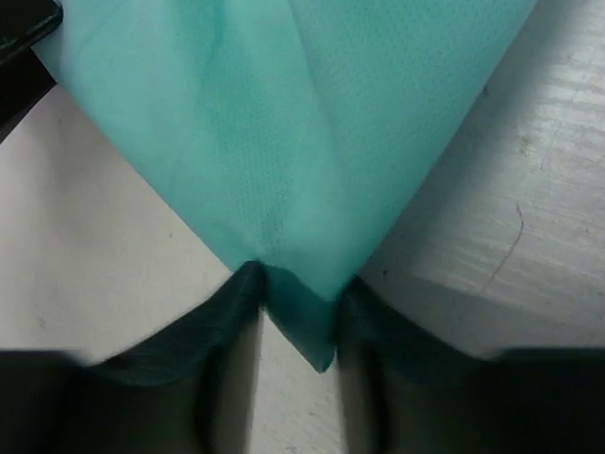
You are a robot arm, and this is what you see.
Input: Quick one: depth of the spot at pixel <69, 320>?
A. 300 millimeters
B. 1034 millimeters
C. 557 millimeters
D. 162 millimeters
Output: A
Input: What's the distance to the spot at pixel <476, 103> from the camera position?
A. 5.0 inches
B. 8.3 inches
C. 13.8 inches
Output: A
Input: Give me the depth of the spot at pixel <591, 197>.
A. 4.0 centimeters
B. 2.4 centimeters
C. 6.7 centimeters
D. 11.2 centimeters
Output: D
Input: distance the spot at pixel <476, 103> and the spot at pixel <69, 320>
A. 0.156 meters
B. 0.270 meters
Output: B
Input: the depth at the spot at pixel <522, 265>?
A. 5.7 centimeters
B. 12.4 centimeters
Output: B
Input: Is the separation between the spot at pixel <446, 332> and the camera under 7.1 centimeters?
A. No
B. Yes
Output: A
